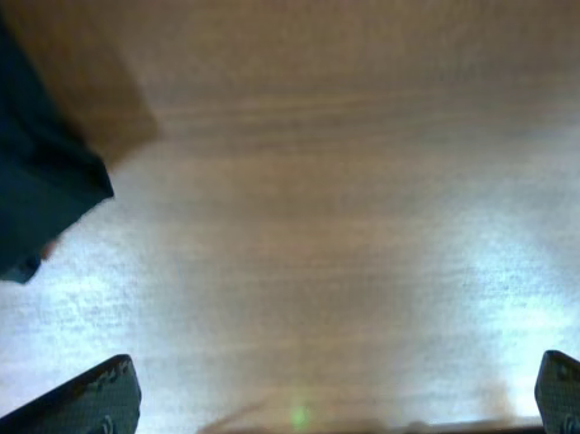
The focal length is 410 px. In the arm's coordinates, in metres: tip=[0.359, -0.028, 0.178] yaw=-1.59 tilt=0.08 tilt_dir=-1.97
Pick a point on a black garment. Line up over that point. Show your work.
Black garment: pixel (19, 175)
Where the gripper would land: (320, 143)
Offset right in the picture ~ -0.149 m
Offset up in the picture ~ 0.002 m
Picture right, in the arm's axes = (cos(yaw), sin(yaw)) = (cos(-1.59), sin(-1.59)) = (-0.019, -1.000)
Picture up, in the arm's axes = (-sin(yaw), cos(yaw)) = (1.000, -0.019)
Move = offset right * picture right + offset up * picture up = -0.149 * (-0.019, -1.000) + 0.002 * (1.000, -0.019) = (0.005, 0.149) m
New position = tip + move = (0.359, -0.028) + (0.005, 0.149) = (0.364, 0.121) m
Distance to move = sqrt(0.005**2 + 0.149**2) = 0.149 m
Lined up before moving (within 0.02 m)? 0.149 >= 0.02, so no
